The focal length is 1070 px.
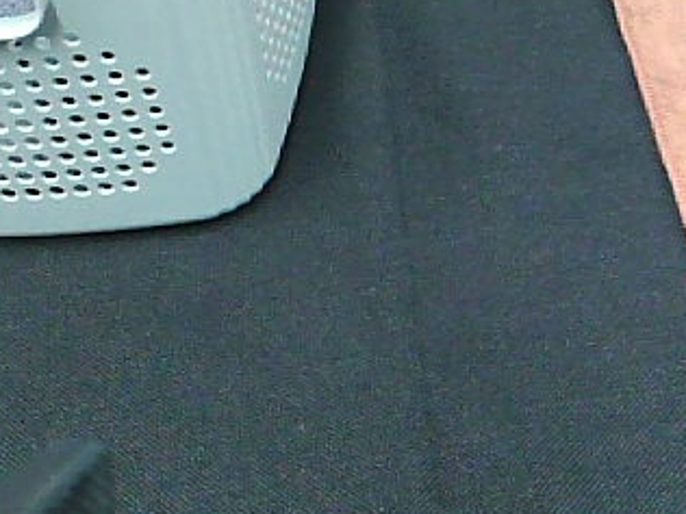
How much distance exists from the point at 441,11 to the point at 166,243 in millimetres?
198

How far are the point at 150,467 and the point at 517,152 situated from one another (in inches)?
8.48

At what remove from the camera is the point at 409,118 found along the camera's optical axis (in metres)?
0.514

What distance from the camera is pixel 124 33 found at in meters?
0.398

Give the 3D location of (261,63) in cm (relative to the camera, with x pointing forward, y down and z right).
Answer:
(45.4, -8.1, -3.4)

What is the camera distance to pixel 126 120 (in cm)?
43.1

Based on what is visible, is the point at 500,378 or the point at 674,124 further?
the point at 674,124

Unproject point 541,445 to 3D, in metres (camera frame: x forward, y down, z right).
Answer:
(0.396, 0.070, 0.074)

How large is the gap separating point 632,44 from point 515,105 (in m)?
0.075

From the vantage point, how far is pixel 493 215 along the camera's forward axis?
0.469 m

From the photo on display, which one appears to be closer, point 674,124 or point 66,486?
point 66,486

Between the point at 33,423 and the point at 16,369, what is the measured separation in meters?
0.028

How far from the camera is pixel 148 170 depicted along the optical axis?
1.485 ft

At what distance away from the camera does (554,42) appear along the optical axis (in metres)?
0.538

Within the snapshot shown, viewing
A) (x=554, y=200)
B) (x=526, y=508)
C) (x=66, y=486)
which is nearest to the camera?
(x=66, y=486)

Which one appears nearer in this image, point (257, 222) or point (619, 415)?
point (619, 415)

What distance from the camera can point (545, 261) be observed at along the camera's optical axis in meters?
0.451

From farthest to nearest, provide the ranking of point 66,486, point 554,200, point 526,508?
1. point 554,200
2. point 526,508
3. point 66,486

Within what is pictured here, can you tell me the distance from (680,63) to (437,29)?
0.125m

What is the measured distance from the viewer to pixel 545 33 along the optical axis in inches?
21.40

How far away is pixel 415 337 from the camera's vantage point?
1.420ft

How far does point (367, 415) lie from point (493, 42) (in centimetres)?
22.6

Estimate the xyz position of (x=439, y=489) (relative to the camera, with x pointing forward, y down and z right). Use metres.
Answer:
(0.389, 0.084, 0.035)
